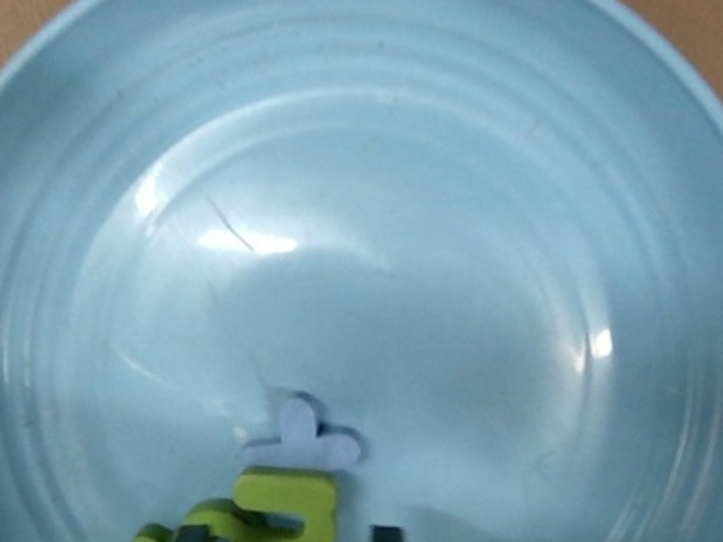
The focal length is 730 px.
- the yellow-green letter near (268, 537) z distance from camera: 17 cm
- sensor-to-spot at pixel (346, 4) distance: 17 cm
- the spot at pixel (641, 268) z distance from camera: 17 cm
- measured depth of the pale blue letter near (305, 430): 17 cm
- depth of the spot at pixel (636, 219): 17 cm
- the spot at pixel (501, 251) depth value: 18 cm
